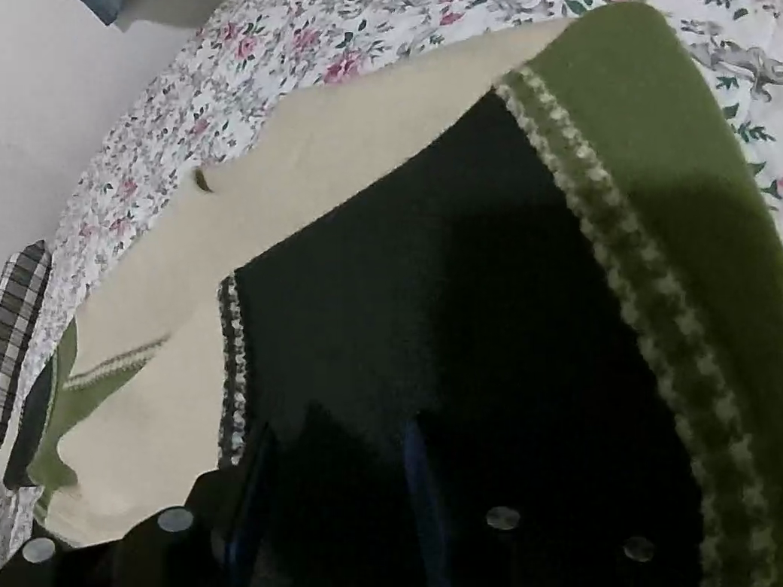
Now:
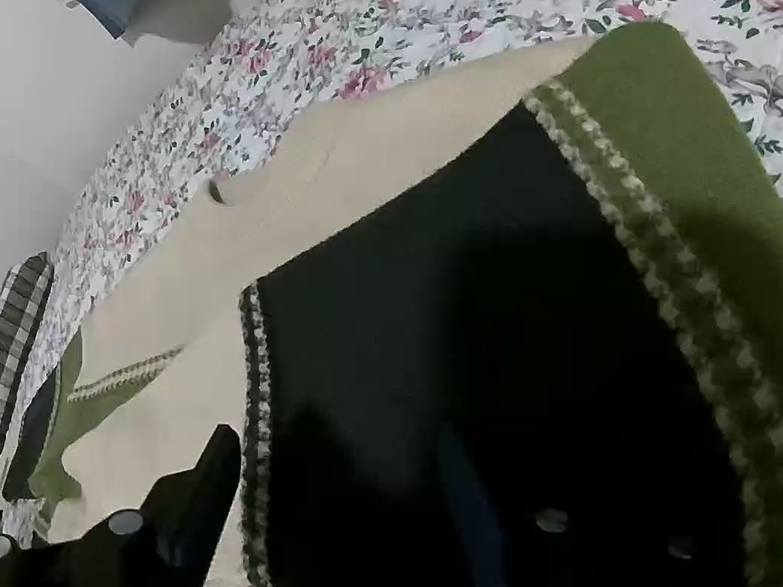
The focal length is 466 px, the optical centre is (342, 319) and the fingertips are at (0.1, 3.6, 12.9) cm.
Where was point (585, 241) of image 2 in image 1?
[551, 234]
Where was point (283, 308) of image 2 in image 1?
[260, 299]
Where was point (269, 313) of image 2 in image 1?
[246, 304]
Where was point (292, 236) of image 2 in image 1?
[271, 226]
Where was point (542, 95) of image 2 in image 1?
[513, 81]
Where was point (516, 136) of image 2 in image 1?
[486, 124]
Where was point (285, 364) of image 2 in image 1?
[260, 355]
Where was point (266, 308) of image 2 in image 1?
[243, 299]
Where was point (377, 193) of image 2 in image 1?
[352, 181]
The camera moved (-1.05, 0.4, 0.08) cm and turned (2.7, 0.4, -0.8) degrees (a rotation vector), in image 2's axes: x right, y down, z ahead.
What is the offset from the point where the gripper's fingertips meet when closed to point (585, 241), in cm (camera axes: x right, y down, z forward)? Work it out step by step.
In image 1: (551, 234)
Lens distortion: too large to triangulate
Estimated depth ≈ 11.5 cm
Right of the camera ≈ 6.7 cm
Down from the camera ≈ -2.2 cm
From the fingertips = (right, down, depth) − fingertips = (6.7, -2.2, 11.5) − (0.1, 3.6, 12.9) = (6.6, -5.8, -1.4) cm
Would closing now pinch that exact spot? no
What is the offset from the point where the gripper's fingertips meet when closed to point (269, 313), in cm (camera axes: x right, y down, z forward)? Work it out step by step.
In image 1: (246, 304)
Lens distortion: small
Corrected for the turn = (246, 304) rotated by (-2.7, -0.4, 0.8) degrees = (243, 325)
Parallax in x = 243 − 269 = -26 px
Pixels from centre = 243 − 342 = -99 px
Depth = (focal length × move right − pixels from centre × move ahead) ÷ parallax = (466 × (-1.05) − (-99) × 0.08) ÷ (-26) = (-489.3 − (-7.92)) ÷ (-26) = -481.38 ÷ (-26) = 18.5 cm
Right of the camera = (x − centre x) × depth ÷ focal length = (269 − 342) × 18.5 ÷ 466 = -2.9 cm
Down from the camera = (y − centre y) × depth ÷ focal length = (313 − 319) × 18.5 ÷ 466 = -0.2 cm
From the fingertips = (right, down, depth) − fingertips = (-2.9, -0.2, 18.5) − (0.1, 3.6, 12.9) = (-3.0, -3.8, 5.6) cm
Would closing now pinch that exact spot? no
